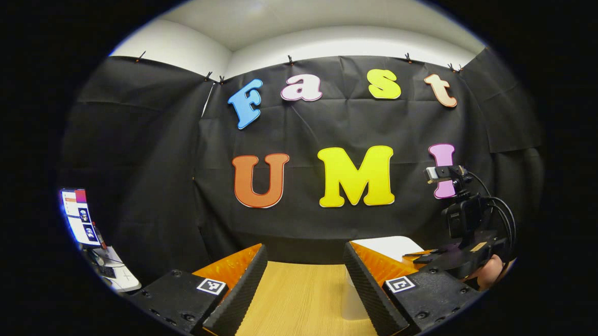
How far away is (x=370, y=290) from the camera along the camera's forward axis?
5.8 centimetres

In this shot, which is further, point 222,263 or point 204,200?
point 204,200

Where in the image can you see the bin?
(391, 244)

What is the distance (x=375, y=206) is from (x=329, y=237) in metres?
0.248

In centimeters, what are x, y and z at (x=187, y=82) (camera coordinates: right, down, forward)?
(-71.1, -62.9, 71.7)

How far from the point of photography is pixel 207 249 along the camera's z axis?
729 mm

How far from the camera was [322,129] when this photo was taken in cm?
70.0

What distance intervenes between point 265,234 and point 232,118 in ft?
2.318

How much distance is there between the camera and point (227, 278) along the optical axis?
2.78 inches

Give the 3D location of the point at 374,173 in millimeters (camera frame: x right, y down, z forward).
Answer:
(314, 22, 631)

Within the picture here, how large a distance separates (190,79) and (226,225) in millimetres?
1041

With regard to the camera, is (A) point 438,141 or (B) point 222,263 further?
(A) point 438,141

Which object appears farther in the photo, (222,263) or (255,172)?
(255,172)

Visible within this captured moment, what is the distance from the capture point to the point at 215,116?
853mm

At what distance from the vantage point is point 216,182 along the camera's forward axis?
768 mm

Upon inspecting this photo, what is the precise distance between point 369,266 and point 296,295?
51.6cm

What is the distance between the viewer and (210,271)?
74mm

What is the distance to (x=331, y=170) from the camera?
2.189ft
